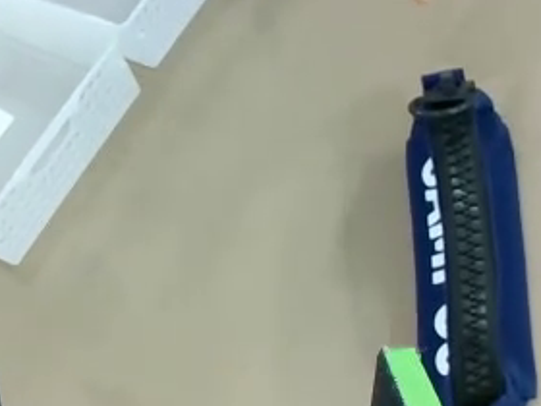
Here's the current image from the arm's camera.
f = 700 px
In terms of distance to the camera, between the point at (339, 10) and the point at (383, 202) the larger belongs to the point at (339, 10).
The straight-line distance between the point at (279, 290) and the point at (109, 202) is 7 inches.
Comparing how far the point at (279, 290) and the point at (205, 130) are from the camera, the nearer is the point at (279, 290).
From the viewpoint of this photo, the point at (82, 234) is 22 inches away.
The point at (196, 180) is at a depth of 22 inches.
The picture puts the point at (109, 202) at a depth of 23 inches.
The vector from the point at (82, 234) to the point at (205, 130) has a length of 5 inches.
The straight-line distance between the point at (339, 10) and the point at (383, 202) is 7 inches.
